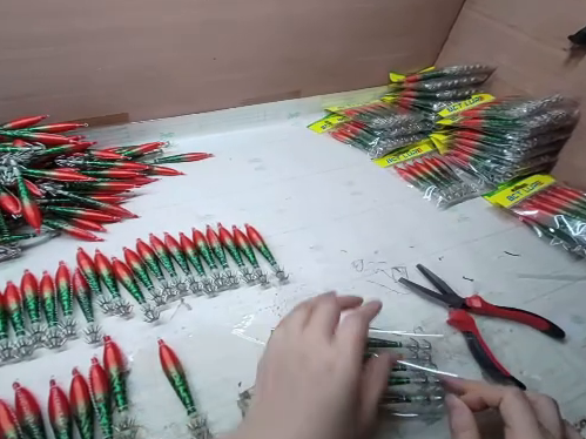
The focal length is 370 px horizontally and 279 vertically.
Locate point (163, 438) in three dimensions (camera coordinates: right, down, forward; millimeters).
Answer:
(-100, 224, 309)

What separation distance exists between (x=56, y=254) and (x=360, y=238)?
1.109 feet

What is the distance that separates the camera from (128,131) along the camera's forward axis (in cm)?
49.5

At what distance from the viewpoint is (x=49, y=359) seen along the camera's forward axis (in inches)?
13.41

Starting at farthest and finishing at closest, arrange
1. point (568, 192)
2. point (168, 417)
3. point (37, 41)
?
point (568, 192) → point (37, 41) → point (168, 417)

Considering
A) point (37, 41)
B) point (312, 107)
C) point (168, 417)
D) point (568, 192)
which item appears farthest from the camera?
point (312, 107)

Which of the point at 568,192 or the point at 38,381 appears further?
the point at 568,192

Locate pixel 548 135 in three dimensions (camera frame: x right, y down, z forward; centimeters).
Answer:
(31.6, -13.8, 43.7)

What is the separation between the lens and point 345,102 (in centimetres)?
59.0

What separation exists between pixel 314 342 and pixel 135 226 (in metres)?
0.288

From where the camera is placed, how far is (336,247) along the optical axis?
43.2 centimetres

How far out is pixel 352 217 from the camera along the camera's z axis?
0.463m

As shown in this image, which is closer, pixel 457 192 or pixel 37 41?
pixel 37 41

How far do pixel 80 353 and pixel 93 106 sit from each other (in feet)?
1.157

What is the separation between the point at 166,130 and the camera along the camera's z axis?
52.9cm

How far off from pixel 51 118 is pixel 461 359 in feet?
1.840

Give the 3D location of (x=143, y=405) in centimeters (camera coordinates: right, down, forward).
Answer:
(-12.2, 20.1, 32.5)

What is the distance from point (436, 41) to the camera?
1.745 feet

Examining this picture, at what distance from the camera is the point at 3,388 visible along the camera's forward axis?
1.057 feet

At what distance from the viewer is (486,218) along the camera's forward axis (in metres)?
0.480

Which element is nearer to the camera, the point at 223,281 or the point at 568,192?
the point at 223,281

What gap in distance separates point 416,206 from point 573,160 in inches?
8.44

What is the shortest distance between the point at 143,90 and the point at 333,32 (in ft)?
0.841
